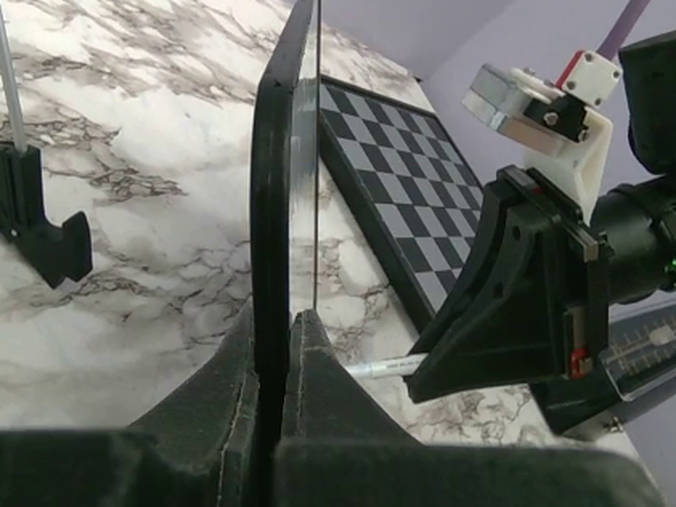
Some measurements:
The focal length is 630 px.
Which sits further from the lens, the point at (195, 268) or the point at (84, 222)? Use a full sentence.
Between the point at (84, 222) and the point at (195, 268), the object deeper in the scene is the point at (195, 268).
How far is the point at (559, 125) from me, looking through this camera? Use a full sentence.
The distance between the camera and the point at (559, 125) comes out to 277 millimetres.
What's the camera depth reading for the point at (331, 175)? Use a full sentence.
In camera coordinates, the point at (331, 175) has a depth of 563 millimetres.
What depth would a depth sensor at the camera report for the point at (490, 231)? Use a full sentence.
The estimated depth of the point at (490, 231) from the camera is 332 millimetres.
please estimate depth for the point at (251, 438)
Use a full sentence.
The distance between the camera and the point at (251, 438) comes out to 79 millimetres.
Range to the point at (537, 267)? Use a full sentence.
Measured from the camera, the point at (537, 267) is 307 millimetres away.
